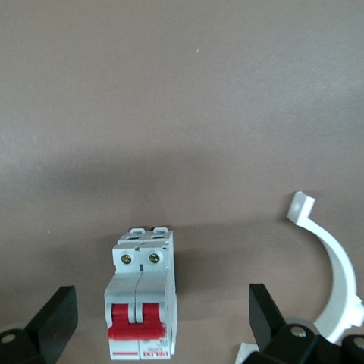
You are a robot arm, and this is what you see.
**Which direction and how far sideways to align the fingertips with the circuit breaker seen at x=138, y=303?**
13 mm to the left

